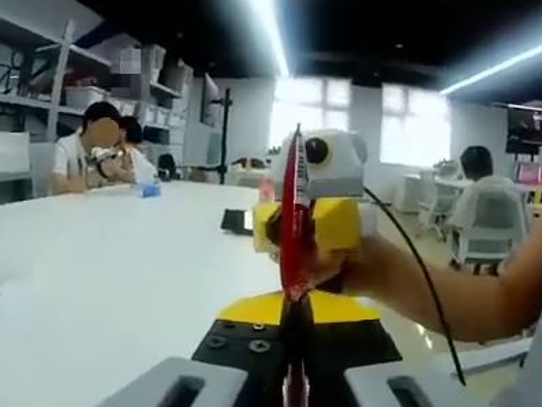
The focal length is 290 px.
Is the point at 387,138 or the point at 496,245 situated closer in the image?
the point at 496,245

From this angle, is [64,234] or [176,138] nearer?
[64,234]

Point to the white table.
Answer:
(83, 294)

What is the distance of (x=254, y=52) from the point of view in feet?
13.691

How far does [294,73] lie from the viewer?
15.266ft

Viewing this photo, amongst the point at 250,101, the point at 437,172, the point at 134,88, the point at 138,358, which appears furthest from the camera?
the point at 250,101

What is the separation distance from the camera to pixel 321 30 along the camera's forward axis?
3214 mm

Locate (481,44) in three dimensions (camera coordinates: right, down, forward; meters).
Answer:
(2.701, -1.982, 2.561)

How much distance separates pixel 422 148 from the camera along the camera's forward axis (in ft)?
14.682

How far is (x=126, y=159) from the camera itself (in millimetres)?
1348

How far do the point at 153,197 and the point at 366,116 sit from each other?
420.2cm

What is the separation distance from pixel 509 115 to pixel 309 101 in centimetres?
338.7

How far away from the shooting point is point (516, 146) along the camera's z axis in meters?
1.982

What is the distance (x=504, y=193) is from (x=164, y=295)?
67.55 inches

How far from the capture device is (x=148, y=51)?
311.5cm

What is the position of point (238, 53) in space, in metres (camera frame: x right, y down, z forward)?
(-0.592, -2.396, 4.233)

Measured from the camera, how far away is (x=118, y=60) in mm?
2737

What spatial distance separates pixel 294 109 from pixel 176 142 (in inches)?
80.89
